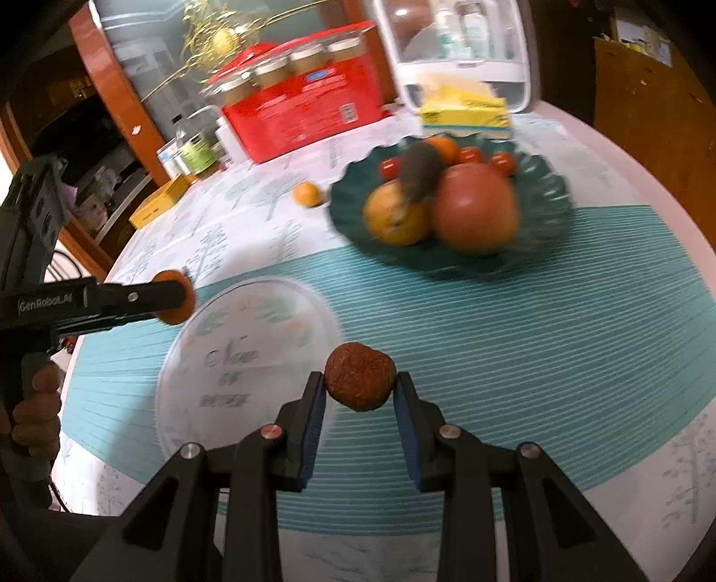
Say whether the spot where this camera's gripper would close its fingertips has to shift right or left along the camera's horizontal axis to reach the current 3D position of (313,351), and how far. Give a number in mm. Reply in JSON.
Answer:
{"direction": "left", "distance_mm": 34}

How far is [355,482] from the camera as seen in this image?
5.33 inches

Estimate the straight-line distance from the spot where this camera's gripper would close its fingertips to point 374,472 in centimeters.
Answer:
5.9

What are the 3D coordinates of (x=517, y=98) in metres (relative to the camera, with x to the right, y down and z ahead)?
(0.298, -0.394, 0.332)

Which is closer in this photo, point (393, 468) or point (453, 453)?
point (453, 453)

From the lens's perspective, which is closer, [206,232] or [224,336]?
[224,336]

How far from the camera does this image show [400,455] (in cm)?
13.9

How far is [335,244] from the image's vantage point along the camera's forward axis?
0.255 m

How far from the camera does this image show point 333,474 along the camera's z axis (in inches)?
5.57

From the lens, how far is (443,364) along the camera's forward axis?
16.3 cm

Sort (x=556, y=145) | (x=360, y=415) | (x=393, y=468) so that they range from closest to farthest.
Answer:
(x=393, y=468), (x=360, y=415), (x=556, y=145)

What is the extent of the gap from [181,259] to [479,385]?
1.354 feet

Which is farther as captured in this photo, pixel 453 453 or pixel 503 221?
pixel 503 221

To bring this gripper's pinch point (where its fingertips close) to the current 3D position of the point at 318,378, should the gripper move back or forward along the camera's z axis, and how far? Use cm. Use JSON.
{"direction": "back", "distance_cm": 1.9}

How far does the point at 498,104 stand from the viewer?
0.895 feet

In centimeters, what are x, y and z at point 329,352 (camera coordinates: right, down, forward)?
(-2.1, 3.1, 19.0)

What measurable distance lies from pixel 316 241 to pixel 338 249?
0.099ft

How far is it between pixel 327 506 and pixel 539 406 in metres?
0.139

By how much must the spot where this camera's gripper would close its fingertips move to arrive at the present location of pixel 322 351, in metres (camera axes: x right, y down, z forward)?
(-0.027, -0.006, 0.063)

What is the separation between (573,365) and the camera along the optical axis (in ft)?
0.436

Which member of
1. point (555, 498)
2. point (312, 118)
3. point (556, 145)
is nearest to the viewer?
point (555, 498)

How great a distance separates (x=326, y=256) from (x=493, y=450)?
0.699ft

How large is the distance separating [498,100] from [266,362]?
0.465 m

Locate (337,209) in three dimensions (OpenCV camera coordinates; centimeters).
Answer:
(-2.1, -9.5, 25.1)

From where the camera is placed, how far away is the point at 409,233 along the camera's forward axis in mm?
200

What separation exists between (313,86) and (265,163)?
185mm

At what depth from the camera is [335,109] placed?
0.403m
